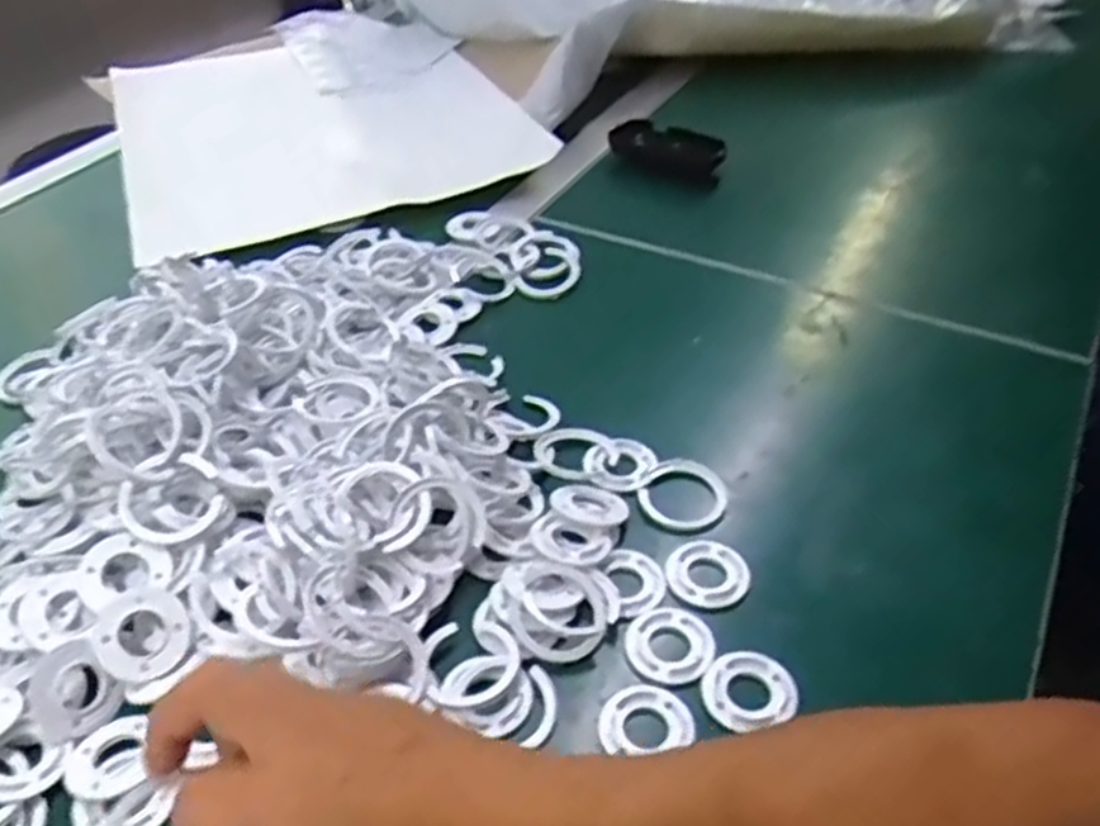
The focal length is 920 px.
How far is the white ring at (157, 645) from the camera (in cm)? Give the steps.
Edge pixels: (90, 636), (191, 636)
Real size ≈ 4.9 cm
Size in pixels = 191 - 90 = 101 px
Depth = focal length × real size / size in pixels = 920 × 4.9 / 101 = 44.6 cm
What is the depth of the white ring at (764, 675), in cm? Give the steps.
Edge pixels: (701, 692), (798, 692)
Real size ≈ 4.7 cm
Size in pixels = 798 - 701 = 97 px
Depth = focal length × real size / size in pixels = 920 × 4.7 / 97 = 44.6 cm
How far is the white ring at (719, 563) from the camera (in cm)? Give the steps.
Edge pixels: (665, 574), (750, 574)
Real size ≈ 4.7 cm
Size in pixels = 750 - 665 = 85 px
Depth = focal length × real size / size in pixels = 920 × 4.7 / 85 = 50.9 cm
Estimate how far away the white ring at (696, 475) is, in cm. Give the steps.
Edge pixels: (636, 495), (728, 496)
Real size ≈ 5.5 cm
Size in pixels = √((728 - 636)² + (496 - 495)²) = 92 px
Depth = focal length × real size / size in pixels = 920 × 5.5 / 92 = 55.0 cm
